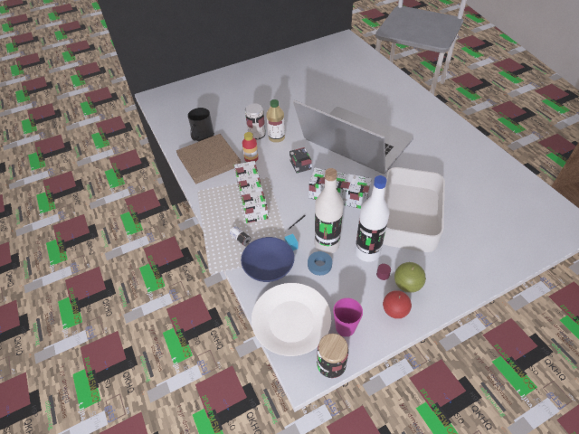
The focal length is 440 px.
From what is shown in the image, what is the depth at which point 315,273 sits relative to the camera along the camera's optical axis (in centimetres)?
125.4

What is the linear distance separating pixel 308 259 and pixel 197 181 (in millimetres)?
499

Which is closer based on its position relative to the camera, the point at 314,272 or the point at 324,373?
the point at 324,373

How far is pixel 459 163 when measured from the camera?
1.531 m

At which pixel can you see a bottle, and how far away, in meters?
(373, 222), 1.144 meters

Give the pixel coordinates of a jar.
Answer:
[332, 355]

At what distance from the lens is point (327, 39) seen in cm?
210.1

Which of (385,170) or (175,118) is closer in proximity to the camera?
(385,170)

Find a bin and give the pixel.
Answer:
(414, 209)

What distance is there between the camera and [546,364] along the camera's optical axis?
5.855 ft

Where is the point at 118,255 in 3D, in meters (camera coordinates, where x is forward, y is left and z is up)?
(2.204, 0.856, -0.193)

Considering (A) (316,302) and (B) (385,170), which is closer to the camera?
(A) (316,302)

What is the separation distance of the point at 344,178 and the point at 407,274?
38.6 centimetres

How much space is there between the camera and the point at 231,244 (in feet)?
4.386

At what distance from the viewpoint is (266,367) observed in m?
1.815

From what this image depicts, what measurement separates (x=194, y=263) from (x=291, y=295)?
3.488 ft

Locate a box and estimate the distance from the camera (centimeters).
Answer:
[208, 158], 154.8 centimeters

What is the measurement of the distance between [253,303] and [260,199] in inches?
12.85

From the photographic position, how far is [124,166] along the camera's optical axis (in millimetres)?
2620

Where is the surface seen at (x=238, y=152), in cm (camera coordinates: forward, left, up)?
(160.5, 18.7, 23.6)

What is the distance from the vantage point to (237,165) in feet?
4.762
